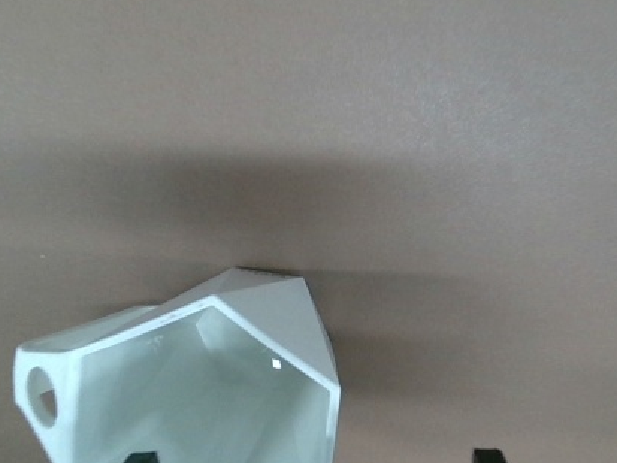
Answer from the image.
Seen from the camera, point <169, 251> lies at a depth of 0.262 m.
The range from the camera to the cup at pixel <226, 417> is 0.232 m.
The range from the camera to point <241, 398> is 0.248 m.
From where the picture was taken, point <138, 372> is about 0.212 m away.
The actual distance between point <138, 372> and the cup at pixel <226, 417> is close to 0.042 m.
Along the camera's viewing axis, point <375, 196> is 0.248 m out.
